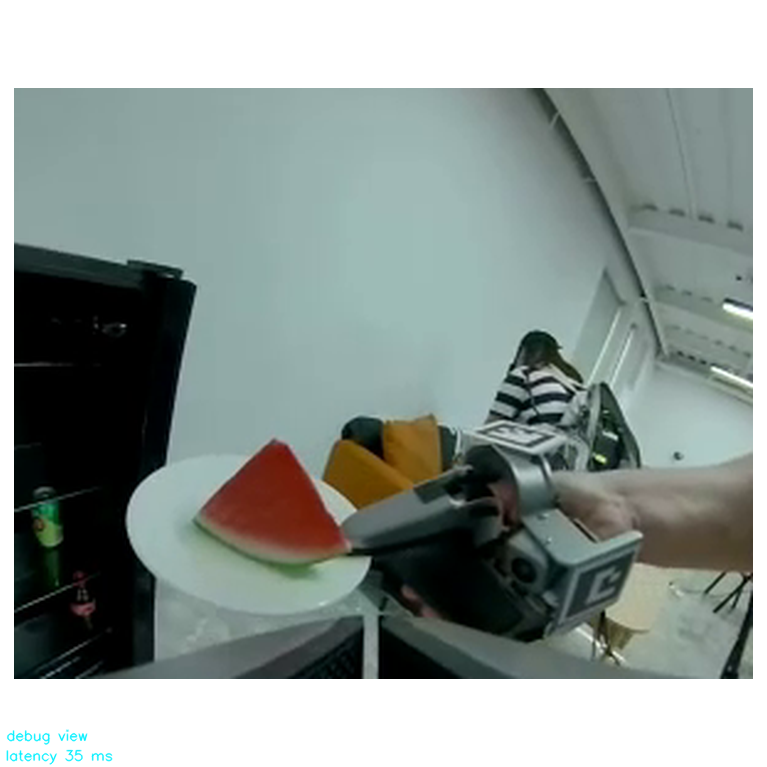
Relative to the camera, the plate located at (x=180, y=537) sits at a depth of 18cm.
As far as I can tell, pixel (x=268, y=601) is 17cm from the camera.
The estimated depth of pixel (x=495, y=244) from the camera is 183cm.
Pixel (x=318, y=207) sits 125cm from the camera.
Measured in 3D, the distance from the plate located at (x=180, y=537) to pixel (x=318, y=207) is 129cm.
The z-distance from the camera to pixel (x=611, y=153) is 189cm.
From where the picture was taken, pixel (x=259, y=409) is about 137cm away.
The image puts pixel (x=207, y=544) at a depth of 18cm.
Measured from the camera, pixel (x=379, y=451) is 162cm away.
